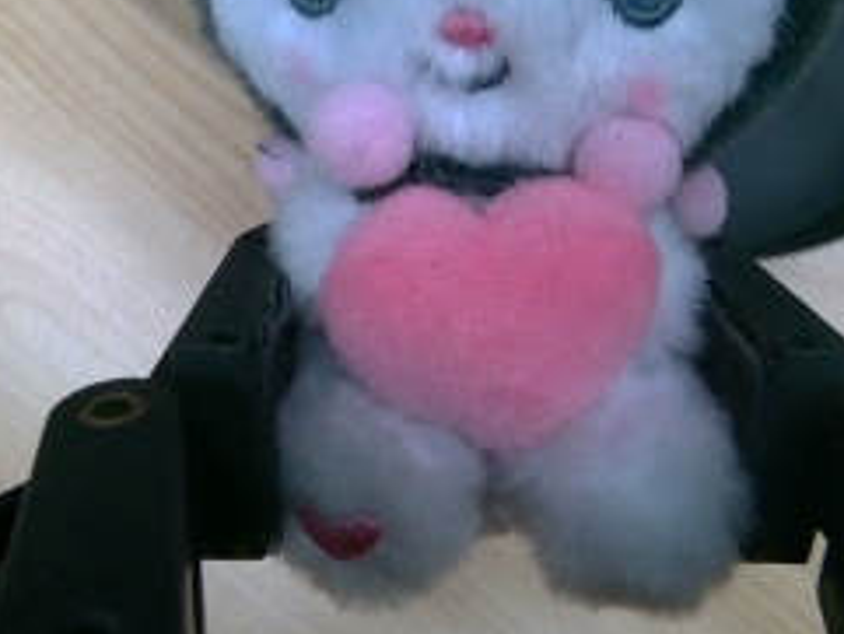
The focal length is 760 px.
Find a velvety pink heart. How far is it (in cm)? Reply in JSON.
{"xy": [485, 302], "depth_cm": 6.5}
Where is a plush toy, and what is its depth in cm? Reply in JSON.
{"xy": [513, 8], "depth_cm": 6.5}
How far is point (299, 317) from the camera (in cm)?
8.4
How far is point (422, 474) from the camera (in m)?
0.069
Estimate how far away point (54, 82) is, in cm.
18.7
